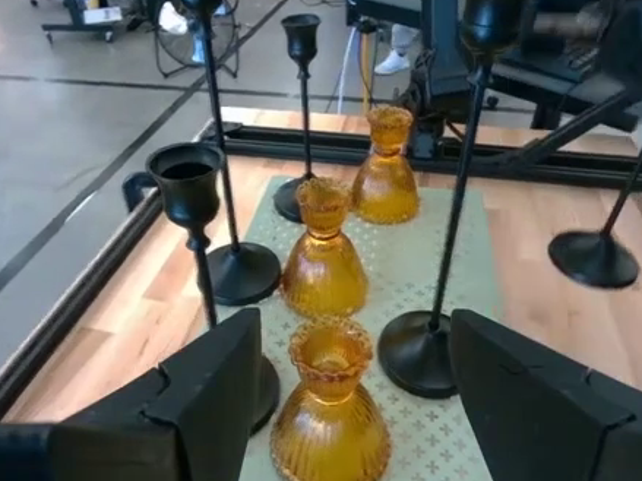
distant one of the point at column 265, row 144, the point at column 459, row 413:
The point at column 265, row 144
estimated depth of the point at column 269, row 345:
342mm
greater camera distance (the point at column 356, row 439, the point at column 84, row 43):
The point at column 84, row 43
